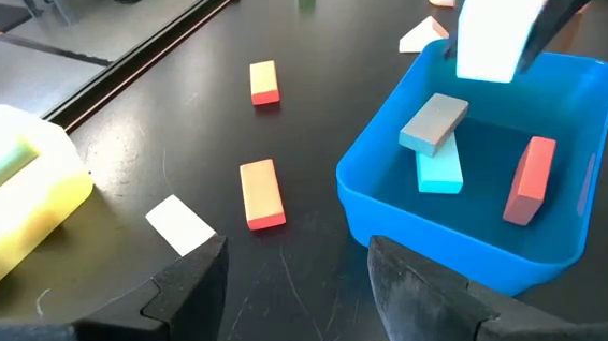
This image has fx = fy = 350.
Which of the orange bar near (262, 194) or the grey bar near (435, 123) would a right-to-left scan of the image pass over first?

The grey bar

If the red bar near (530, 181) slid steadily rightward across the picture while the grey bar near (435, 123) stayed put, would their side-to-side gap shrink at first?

No

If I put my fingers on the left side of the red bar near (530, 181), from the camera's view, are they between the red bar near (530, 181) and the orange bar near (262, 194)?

Yes

